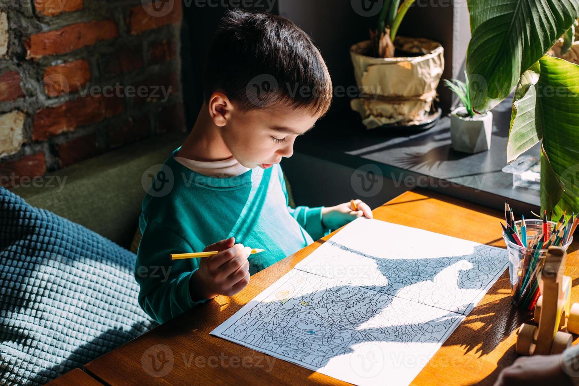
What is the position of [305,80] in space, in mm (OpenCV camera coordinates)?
(25, -173, 875)

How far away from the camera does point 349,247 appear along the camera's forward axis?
98 centimetres

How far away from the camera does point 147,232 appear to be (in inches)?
35.9

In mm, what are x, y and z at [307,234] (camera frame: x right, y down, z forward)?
(36, 85, 1157)

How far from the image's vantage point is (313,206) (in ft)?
5.26

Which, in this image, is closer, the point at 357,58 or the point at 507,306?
the point at 507,306

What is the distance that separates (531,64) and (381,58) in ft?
2.32

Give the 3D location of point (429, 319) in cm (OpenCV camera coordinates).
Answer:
(19, 17, 78)

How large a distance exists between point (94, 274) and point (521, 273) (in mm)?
808

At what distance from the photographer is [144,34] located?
1.56 metres

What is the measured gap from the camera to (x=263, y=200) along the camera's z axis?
1.05 m

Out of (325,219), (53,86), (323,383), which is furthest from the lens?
(53,86)

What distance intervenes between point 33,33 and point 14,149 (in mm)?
275

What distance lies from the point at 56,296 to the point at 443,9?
116cm

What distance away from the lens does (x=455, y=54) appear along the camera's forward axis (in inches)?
59.8

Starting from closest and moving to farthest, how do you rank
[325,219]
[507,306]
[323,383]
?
1. [323,383]
2. [507,306]
3. [325,219]

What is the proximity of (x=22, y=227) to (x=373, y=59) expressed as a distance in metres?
0.89

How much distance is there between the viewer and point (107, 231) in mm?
1441

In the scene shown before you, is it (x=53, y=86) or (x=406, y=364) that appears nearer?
(x=406, y=364)

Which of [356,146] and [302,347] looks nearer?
[302,347]

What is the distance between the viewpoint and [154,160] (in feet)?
5.02

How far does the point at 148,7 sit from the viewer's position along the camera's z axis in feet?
5.09

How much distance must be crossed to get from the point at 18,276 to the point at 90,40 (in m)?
0.67
